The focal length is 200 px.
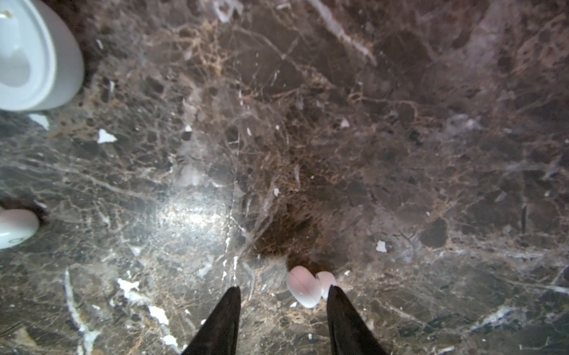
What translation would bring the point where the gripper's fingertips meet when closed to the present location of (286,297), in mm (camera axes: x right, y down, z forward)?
(4, 14, 26)

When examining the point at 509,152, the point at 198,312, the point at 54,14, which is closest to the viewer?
the point at 54,14

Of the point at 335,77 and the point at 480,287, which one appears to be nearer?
the point at 335,77

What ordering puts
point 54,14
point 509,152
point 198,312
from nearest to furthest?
1. point 54,14
2. point 509,152
3. point 198,312

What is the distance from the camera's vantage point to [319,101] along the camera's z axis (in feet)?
0.30

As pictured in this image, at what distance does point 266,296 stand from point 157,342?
0.258 feet

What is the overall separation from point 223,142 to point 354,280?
4.10 inches

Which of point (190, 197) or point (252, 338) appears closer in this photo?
point (190, 197)

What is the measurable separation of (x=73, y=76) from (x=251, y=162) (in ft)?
0.25

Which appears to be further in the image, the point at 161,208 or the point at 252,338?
the point at 252,338

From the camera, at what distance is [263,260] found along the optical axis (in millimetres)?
113

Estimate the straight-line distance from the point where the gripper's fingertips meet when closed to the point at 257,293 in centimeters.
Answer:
3.0

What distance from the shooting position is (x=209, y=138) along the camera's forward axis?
9.4 centimetres

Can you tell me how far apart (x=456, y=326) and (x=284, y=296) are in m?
0.12

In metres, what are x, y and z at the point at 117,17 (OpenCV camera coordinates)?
(-0.066, -0.063, 0.080)

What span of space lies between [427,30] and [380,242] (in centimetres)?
9.6

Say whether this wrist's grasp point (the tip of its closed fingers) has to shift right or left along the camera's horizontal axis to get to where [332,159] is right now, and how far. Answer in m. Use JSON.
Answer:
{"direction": "right", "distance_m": 0.026}

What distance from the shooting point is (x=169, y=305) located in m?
0.12

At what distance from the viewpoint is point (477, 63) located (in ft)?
0.29

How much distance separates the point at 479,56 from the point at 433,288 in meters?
0.12

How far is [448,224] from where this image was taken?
110 mm

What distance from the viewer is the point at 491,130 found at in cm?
9.6

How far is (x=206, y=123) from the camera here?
0.302 ft

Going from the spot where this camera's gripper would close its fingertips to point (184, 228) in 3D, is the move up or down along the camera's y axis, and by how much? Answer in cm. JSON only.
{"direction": "up", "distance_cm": 2.8}

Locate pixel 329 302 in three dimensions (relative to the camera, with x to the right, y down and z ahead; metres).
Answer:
(0.020, 0.047, 0.086)

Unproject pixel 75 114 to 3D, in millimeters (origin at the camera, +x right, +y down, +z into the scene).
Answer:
(-93, -29, 89)

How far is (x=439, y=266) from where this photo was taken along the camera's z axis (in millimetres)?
118
